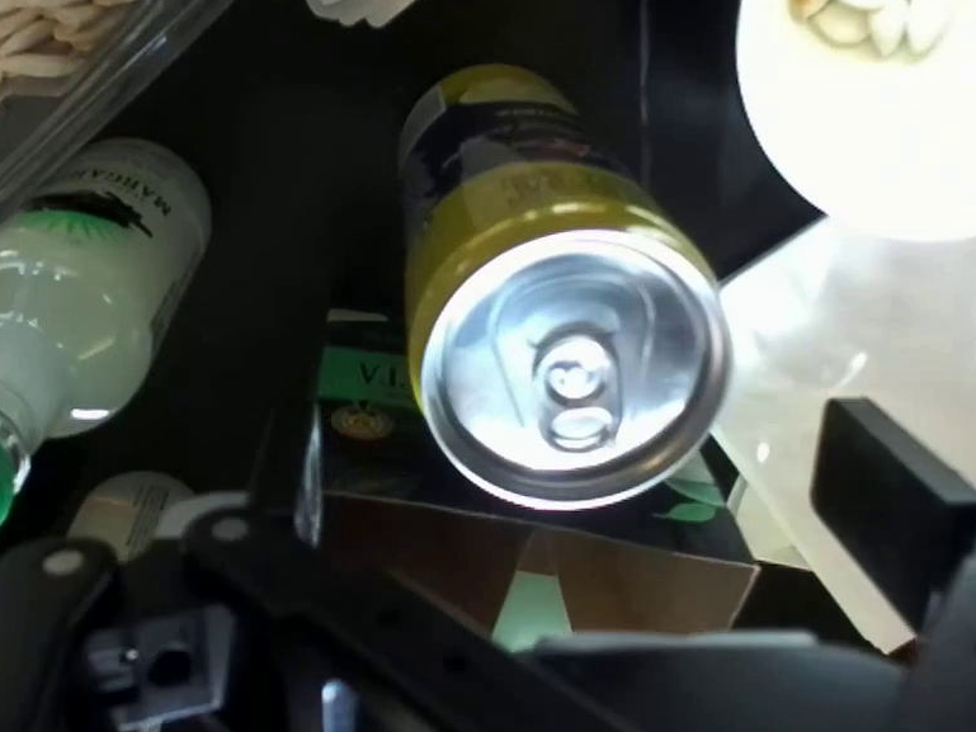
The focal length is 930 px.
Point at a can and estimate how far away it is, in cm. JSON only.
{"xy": [570, 340], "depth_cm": 15.8}
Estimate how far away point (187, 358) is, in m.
0.321
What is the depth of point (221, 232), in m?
0.302
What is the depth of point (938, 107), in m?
0.264
